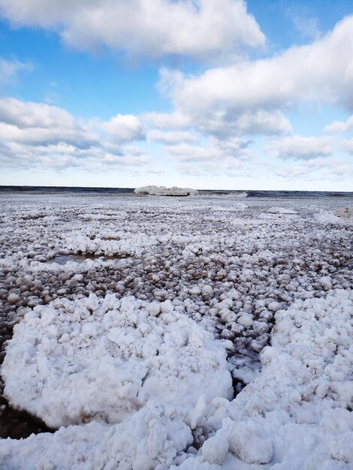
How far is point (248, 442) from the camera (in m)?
1.39
